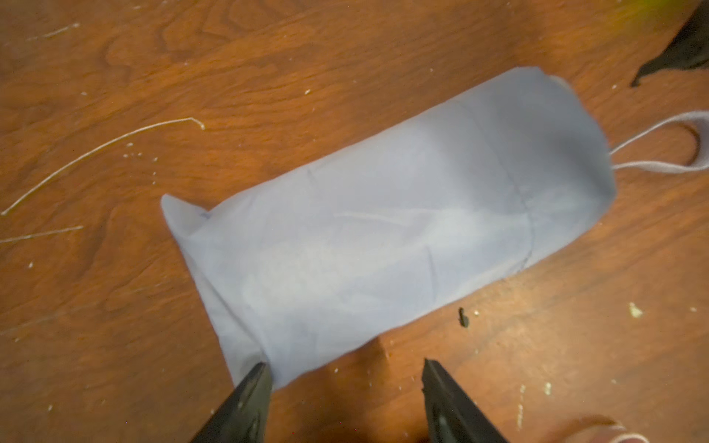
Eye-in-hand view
Along the approach direction, how far must the gripper still advance to reach the fabric at 333,253, in millimeters? Roughly is fine. Number only. -> 31
hand lined up w/ the fabric at 333,253 to within 50 millimeters? Write 1 for yes and 0 for no. -> 1
